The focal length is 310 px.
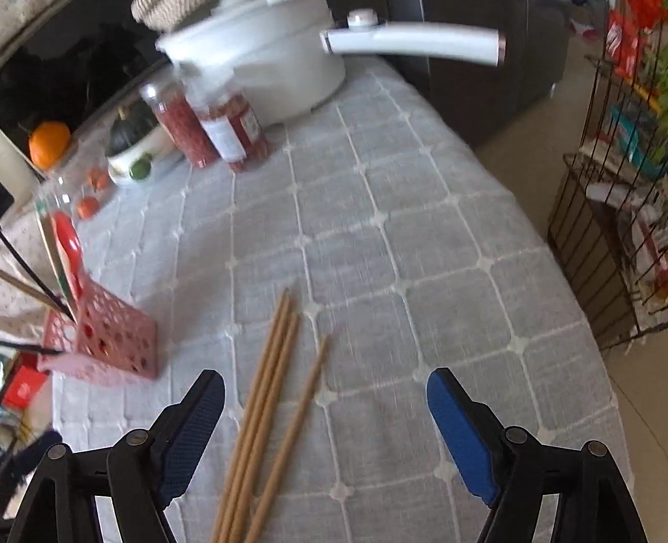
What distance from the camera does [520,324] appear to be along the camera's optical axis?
195 mm

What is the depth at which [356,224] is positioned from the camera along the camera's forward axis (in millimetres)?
274

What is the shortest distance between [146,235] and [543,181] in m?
0.797

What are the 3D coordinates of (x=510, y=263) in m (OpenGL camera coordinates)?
(0.140, 0.008, -0.220)

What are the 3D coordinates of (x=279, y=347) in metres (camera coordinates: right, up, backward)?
(-0.042, -0.058, -0.233)

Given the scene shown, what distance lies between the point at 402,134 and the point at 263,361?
0.270 m

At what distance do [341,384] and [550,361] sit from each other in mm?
153

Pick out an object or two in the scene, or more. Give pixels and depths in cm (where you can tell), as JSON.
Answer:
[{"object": "orange", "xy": [49, 142]}, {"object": "loose chopsticks", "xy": [270, 421], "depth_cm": 20.5}, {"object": "long handle", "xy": [426, 40], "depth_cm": 25.6}, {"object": "holder", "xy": [110, 340], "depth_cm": 20.7}]

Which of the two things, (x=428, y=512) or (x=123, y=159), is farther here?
(x=123, y=159)

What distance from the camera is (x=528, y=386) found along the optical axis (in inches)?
6.77

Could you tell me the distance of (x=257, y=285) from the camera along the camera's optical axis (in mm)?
269

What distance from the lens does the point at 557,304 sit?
7.60 inches

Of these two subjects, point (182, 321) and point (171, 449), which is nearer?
point (171, 449)

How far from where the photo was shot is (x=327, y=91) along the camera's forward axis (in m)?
0.360

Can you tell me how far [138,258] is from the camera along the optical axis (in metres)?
0.329

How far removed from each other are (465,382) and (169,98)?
40.3 cm

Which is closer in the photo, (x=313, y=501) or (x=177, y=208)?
(x=313, y=501)

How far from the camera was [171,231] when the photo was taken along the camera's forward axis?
13.18 inches
